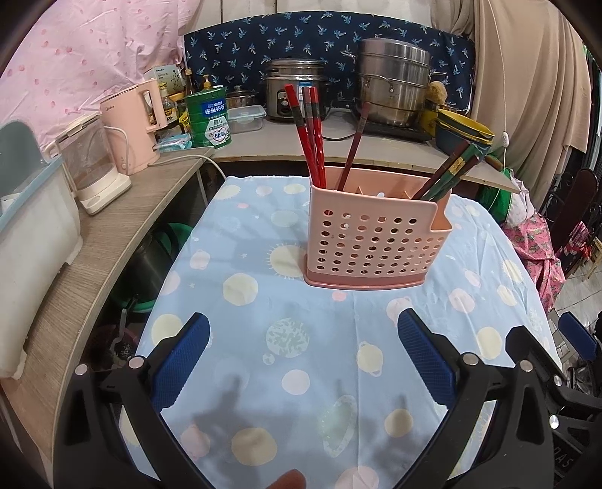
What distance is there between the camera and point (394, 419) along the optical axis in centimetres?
18.2

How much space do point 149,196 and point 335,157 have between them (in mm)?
460

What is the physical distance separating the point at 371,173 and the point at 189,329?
0.250 metres

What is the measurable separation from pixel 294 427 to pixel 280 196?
39.7 cm

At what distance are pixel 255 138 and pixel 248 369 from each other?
2.178ft

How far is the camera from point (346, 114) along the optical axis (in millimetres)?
933

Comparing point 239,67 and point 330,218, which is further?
point 239,67

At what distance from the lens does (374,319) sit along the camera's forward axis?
27.4cm

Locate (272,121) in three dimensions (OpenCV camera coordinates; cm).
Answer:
(-11.4, -48.7, 82.6)

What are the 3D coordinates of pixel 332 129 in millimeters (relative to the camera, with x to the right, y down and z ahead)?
(111, -409, 749)

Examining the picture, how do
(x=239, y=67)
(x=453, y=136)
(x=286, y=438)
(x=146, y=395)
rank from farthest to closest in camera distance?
(x=239, y=67)
(x=453, y=136)
(x=286, y=438)
(x=146, y=395)

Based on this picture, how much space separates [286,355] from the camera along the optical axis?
0.792 ft

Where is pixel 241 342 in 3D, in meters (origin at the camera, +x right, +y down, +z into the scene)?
(-0.071, 0.116, 0.249)

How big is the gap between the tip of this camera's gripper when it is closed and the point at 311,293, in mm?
174

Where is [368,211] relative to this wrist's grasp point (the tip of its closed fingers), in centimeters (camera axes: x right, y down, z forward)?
(6.7, -6.8, 9.3)

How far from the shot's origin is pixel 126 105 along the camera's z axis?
380mm

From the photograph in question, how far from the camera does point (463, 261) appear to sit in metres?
0.341

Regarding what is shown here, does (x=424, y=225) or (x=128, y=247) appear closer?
(x=424, y=225)

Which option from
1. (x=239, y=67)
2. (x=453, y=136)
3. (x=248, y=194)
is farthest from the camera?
(x=239, y=67)

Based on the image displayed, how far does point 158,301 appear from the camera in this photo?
0.284 m

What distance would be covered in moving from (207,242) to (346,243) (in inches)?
9.09

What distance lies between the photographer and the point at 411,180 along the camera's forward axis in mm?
263

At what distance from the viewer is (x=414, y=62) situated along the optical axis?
50.4cm

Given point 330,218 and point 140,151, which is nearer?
point 330,218

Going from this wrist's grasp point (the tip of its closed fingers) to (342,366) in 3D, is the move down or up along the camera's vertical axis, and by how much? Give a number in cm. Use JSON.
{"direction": "down", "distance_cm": 10.3}

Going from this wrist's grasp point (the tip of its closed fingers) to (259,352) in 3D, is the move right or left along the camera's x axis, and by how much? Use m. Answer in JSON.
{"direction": "left", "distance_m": 0.048}

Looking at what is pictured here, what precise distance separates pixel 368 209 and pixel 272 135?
1.978ft
